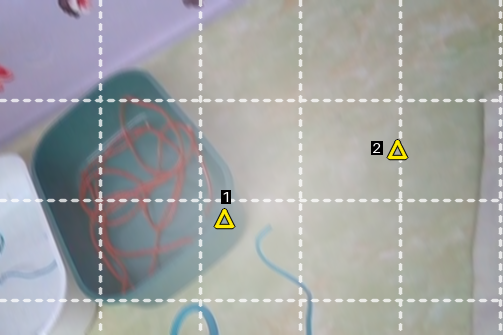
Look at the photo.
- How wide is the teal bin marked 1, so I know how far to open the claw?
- 16.8 cm, roughly.
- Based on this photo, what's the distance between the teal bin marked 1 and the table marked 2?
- ~16.5 cm
